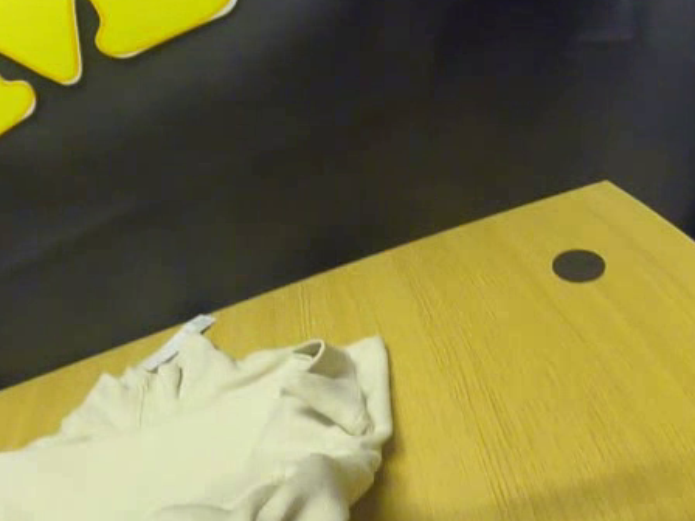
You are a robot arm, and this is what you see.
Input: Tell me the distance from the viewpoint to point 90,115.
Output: 0.472 m.
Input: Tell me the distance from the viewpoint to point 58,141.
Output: 0.478 m.
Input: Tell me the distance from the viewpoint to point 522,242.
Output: 0.546 m.
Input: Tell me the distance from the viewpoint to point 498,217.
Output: 0.609 m.
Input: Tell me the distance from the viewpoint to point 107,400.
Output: 0.482 m.
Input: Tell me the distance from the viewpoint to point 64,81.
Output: 0.445 m.
